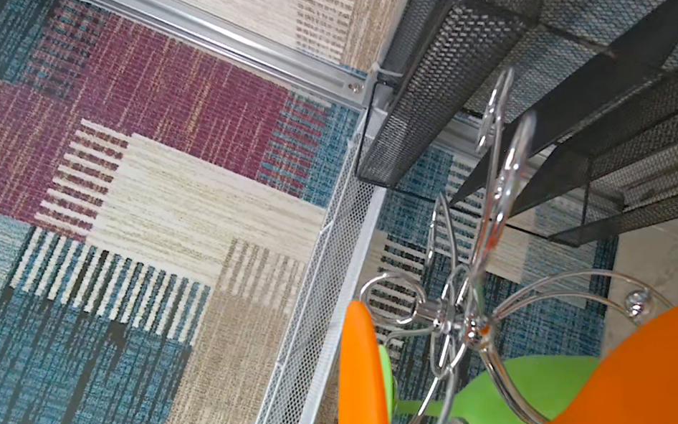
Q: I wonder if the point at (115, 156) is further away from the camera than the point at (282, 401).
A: Yes.
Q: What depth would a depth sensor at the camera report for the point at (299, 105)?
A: Roughly 27.2 inches.
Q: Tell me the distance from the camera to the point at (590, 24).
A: Roughly 18.4 inches.
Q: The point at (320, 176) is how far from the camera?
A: Roughly 26.5 inches.
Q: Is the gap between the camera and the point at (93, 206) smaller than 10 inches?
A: No.
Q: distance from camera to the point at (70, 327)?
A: Roughly 23.0 inches.
